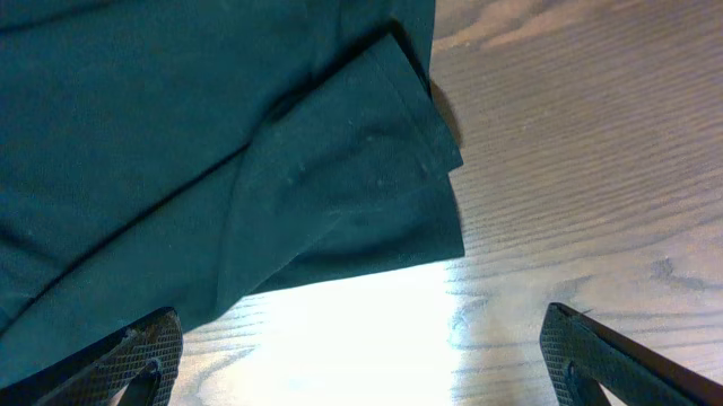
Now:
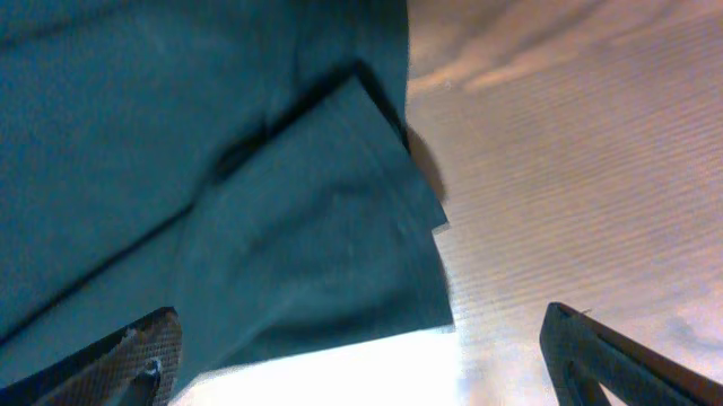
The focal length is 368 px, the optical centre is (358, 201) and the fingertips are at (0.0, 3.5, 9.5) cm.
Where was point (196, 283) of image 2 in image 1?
[249, 210]
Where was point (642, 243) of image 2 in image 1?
[634, 189]
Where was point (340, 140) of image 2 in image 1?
[376, 89]
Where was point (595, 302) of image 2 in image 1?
[591, 244]
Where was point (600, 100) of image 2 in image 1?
[602, 61]
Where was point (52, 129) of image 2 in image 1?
[131, 76]
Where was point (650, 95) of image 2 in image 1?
[647, 57]
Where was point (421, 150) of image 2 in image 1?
[443, 102]
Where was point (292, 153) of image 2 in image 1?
[334, 100]
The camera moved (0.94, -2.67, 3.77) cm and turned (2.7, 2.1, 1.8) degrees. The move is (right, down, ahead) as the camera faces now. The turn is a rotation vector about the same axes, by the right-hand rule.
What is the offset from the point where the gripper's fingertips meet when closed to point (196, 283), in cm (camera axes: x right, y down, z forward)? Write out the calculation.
In image 1: (249, 210)
Lens distortion: small
Without the rotation = (249, 210) rotated by (-2.7, -2.1, -1.8) degrees = (234, 231)
Shift in y = 231 - 283 = -52 px
Pixels from centre = 231 - 201 = 30 px
Depth = (focal length × move down - pixels from centre × move ahead) / shift = (368 × (-2.67) - 30 × 3.77) / (-52) = (-982.56 - 113.1) / (-52) = -1095.66 / (-52) = 21.1 cm
Right of the camera = (x - centre x) × depth / focal length = (196 - 358) × 21.1 / 368 = -9.3 cm
Down from the camera = (y - centre y) × depth / focal length = (283 - 201) × 21.1 / 368 = 4.7 cm
From the fingertips = (right, down, depth) - fingertips = (-9.3, 4.7, 21.1) - (0.0, 3.5, 9.5) = (-9.3, 1.2, 11.6) cm
Would the fingertips close on that exact spot? no
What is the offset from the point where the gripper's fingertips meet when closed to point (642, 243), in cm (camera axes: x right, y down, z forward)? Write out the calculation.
In image 1: (634, 189)
Lens distortion: small
Without the rotation = (634, 189) rotated by (-2.7, -2.1, -1.8) degrees = (613, 198)
Shift in y = 198 - 243 = -45 px
Pixels from centre = 198 - 201 = -3 px
Depth = (focal length × move down - pixels from centre × move ahead) / shift = (368 × (-2.67) - (-3) × 3.77) / (-45) = (-982.56 - (-11.31)) / (-45) = -971.25 / (-45) = 21.6 cm
Right of the camera ≈ 16.9 cm
Down from the camera ≈ 2.5 cm
From the fingertips = (right, down, depth) - fingertips = (16.9, 2.5, 21.6) - (0.0, 3.5, 9.5) = (16.9, -1.0, 12.1) cm
Would the fingertips close on that exact spot? no
